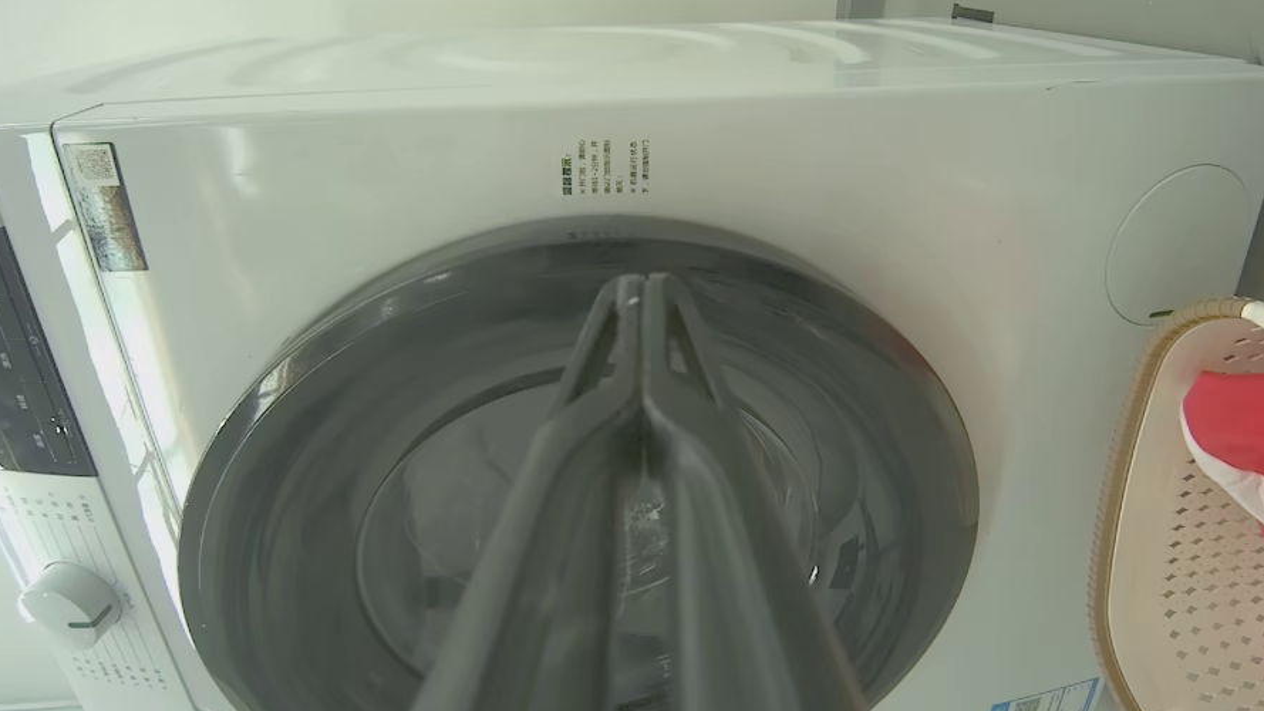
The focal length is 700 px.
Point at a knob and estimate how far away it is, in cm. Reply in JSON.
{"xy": [68, 607], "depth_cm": 46.4}
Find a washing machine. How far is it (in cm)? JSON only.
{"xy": [676, 125], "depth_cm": 38.9}
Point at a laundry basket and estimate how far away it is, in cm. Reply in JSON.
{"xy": [1136, 566], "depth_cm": 46.1}
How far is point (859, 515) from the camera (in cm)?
48.2
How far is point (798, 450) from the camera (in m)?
0.460
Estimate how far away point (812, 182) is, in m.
0.410
